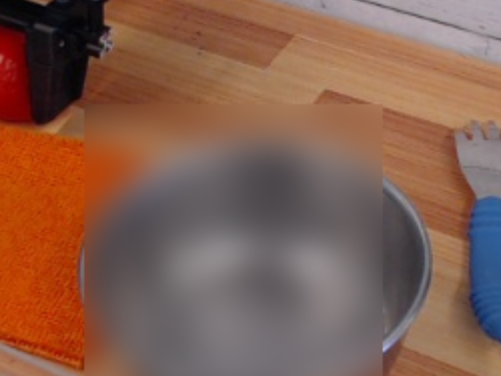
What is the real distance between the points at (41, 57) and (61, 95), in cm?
2.0
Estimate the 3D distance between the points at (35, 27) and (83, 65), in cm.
3.4
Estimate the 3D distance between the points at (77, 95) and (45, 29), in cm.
5.0
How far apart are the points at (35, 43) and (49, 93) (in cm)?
2.3
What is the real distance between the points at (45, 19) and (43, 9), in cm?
1.5
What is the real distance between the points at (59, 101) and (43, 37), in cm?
3.2
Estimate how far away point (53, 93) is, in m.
0.505
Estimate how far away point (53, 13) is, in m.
0.490
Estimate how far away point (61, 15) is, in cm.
48.9
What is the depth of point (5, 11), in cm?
50.2
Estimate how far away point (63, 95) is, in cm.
52.3
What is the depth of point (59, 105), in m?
0.512
